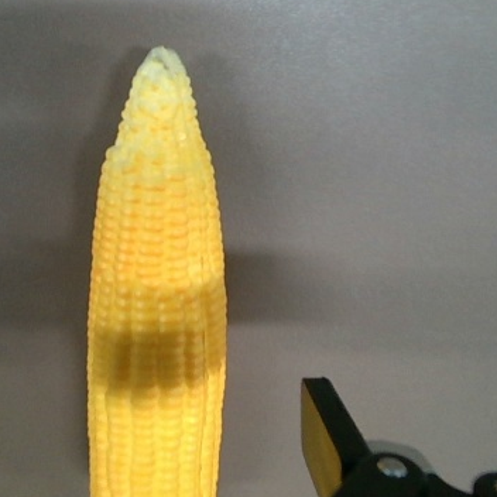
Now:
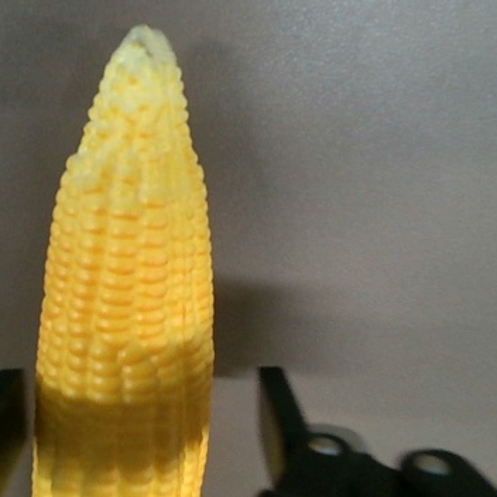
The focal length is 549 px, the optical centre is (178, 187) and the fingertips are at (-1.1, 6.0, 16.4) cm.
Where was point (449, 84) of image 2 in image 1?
[399, 77]
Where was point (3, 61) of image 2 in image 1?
[49, 78]
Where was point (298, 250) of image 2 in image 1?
[289, 217]
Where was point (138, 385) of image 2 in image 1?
[170, 318]
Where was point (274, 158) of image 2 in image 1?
[265, 143]
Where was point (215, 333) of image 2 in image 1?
[226, 283]
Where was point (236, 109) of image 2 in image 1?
[233, 106]
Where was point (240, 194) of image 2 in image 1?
[240, 173]
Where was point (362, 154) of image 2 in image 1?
[334, 137]
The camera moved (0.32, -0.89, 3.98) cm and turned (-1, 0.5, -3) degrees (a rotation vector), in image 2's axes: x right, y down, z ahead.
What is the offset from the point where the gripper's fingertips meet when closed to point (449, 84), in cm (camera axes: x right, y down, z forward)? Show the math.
In image 1: (399, 77)
Lens distortion: small
With the camera's turn undone = (399, 77) rotated by (1, -0.5, 3) degrees = (400, 79)
Shift in x = 400 − 449 = -49 px
Pixels from centre = 400 − 178 = 222 px
Depth = (focal length × move right − pixels from centre × move ahead) / shift = (549 × 0.32 − 222 × 3.98) / (-49) = (175.68 − 883.56) / (-49) = -707.88 / (-49) = 14.4 cm
Right of the camera = (x − centre x) × depth / focal length = (449 − 178) × 14.4 / 549 = 7.1 cm
Down from the camera = (y − centre y) × depth / focal length = (84 − 187) × 14.4 / 549 = -2.7 cm
Offset = (right, down, depth) − fingertips = (7.1, -2.7, 14.4) − (-1.1, 6.0, 16.4) = (8.2, -8.7, -2.0) cm
Is that point where the fingertips would close? no
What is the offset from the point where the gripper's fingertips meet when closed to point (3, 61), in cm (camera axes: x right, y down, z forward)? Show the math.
In image 1: (49, 78)
Lens distortion: small
With the camera's turn undone = (49, 78) rotated by (1, -0.5, 3) degrees = (50, 61)
Shift in x = 50 − 3 = 47 px
Pixels from centre = 50 − 178 = -128 px
Depth = (focal length × move right − pixels from centre × move ahead) / shift = (549 × 0.32 − (-128) × 3.98) / 47 = (175.68 − (-509.44)) / 47 = 685.12 / 47 = 14.6 cm
Right of the camera = (x − centre x) × depth / focal length = (3 − 178) × 14.6 / 549 = -4.7 cm
Down from the camera = (y − centre y) × depth / focal length = (61 − 187) × 14.6 / 549 = -3.4 cm
Offset = (right, down, depth) − fingertips = (-4.7, -3.4, 14.6) − (-1.1, 6.0, 16.4) = (-3.6, -9.4, -1.8) cm
Is that point where the fingertips would close? no
